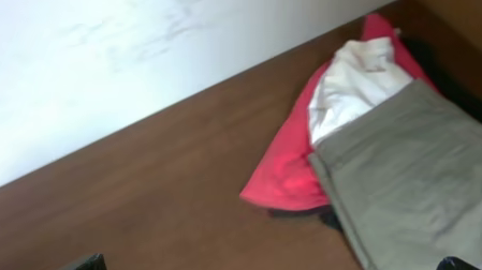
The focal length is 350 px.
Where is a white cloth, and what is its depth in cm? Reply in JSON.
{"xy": [363, 79], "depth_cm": 54.3}
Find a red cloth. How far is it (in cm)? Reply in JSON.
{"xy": [285, 186], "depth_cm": 50.9}
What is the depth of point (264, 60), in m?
0.662
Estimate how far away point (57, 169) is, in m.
0.612
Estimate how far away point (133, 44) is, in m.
0.522
